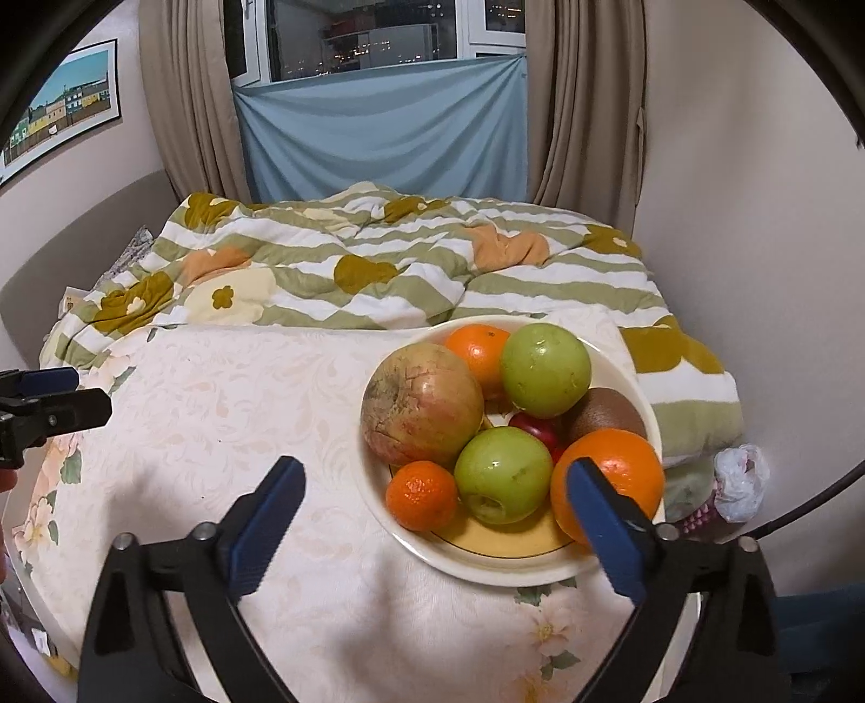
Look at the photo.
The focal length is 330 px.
(1) After a pan to centre the kiwi that stops halfway, on which side of centre does the kiwi remain, left or right?
Options: right | left
Solution: right
(2) Does the kiwi come after or before the image centre in a right-to-left scan?
Options: before | after
Solution: before
